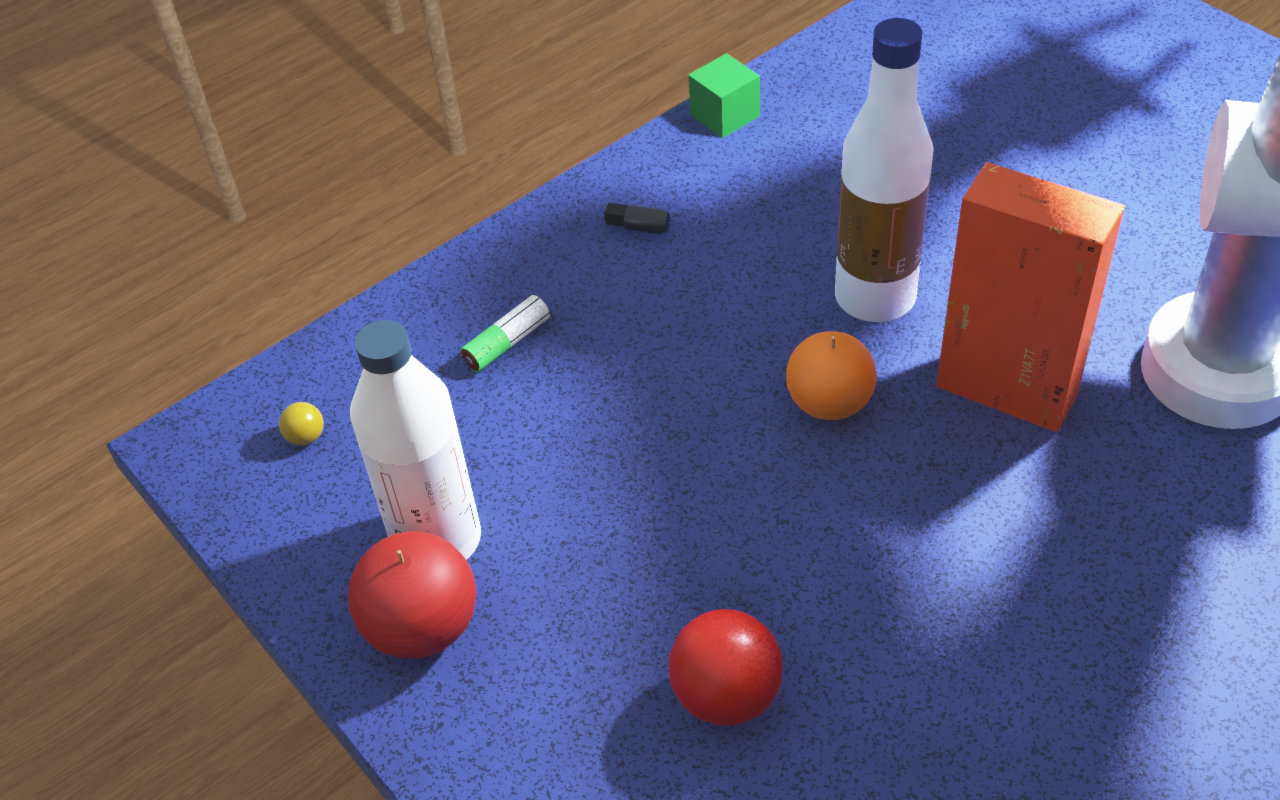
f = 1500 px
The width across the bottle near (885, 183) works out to 0.058 meters.
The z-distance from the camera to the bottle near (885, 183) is 0.991 meters.
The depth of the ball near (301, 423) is 1.025 meters.
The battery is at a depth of 1.080 meters.
